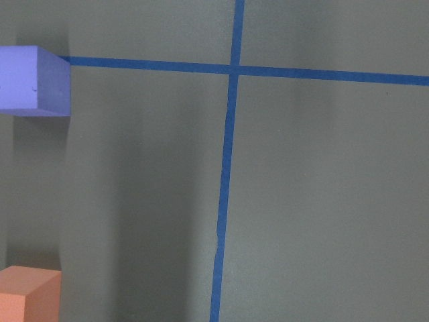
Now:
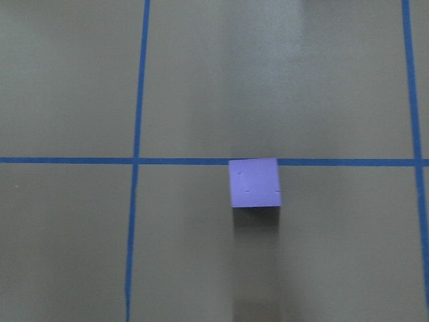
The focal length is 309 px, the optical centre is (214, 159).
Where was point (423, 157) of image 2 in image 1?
[240, 63]
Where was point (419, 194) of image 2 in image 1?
[230, 108]
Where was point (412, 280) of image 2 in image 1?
[210, 205]
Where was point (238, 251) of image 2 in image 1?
[20, 169]
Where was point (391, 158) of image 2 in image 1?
[204, 63]
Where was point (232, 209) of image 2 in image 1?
[13, 116]
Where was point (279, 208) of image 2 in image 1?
[67, 118]
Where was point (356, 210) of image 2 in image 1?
[158, 124]
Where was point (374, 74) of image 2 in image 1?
out of view
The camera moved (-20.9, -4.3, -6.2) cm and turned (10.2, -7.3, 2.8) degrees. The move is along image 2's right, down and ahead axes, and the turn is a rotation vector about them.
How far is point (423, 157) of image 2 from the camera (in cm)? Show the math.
In image 1: (240, 63)
Lens distortion: small
Corrected for the turn = (240, 63) rotated by (-10.2, 7.3, -2.8) degrees = (275, 118)
Shift in x = 275 - 423 = -148 px
Pixels from centre = 275 - 214 = 61 px
Depth = (focal length × move right - pixels from centre × move ahead) / shift = (309 × (-20.9) - 61 × (-6.2)) / (-148) = (-6458.1 - (-378.2)) / (-148) = -6079.9 / (-148) = 41.1 cm
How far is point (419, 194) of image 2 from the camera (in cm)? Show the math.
In image 1: (230, 108)
Lens distortion: small
Corrected for the turn = (230, 108) rotated by (-10.2, 7.3, -2.8) degrees = (268, 162)
Shift in x = 268 - 419 = -151 px
Pixels from centre = 268 - 214 = 54 px
Depth = (focal length × move right - pixels from centre × move ahead) / shift = (309 × (-20.9) - 54 × (-6.2)) / (-151) = (-6458.1 - (-334.8)) / (-151) = -6123.3 / (-151) = 40.6 cm
